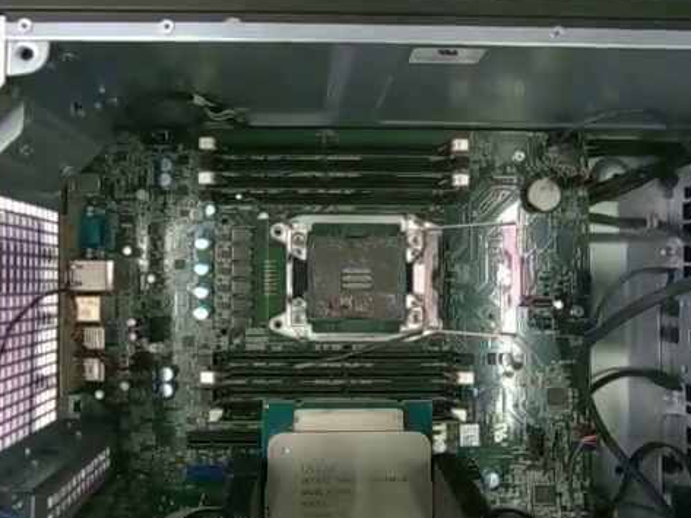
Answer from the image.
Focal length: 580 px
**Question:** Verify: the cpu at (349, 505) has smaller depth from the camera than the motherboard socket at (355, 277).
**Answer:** yep

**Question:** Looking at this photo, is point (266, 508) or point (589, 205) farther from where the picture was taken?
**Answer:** point (589, 205)

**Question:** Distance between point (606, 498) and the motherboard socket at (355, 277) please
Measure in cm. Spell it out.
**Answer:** twenty-one centimetres

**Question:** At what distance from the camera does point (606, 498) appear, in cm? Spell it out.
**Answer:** thirty-seven centimetres

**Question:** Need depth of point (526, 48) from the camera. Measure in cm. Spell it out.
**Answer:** twenty-two centimetres

